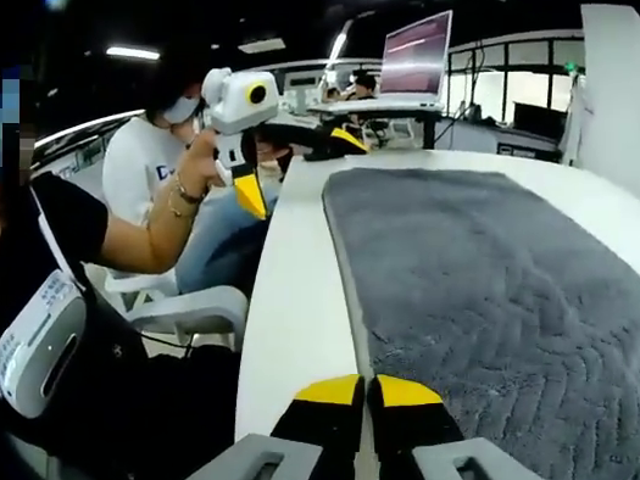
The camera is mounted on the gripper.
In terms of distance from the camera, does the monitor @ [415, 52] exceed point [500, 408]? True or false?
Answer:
True
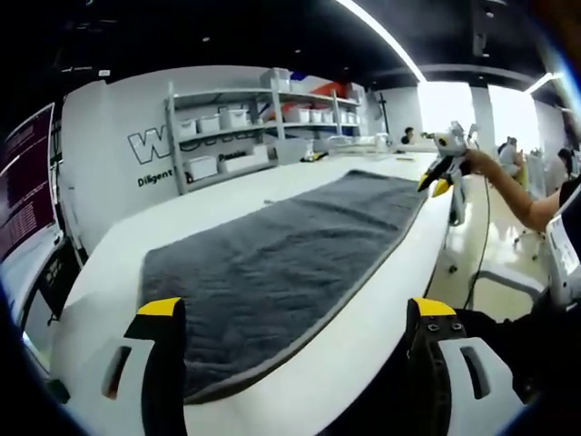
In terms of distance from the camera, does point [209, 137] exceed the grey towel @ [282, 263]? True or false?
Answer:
True
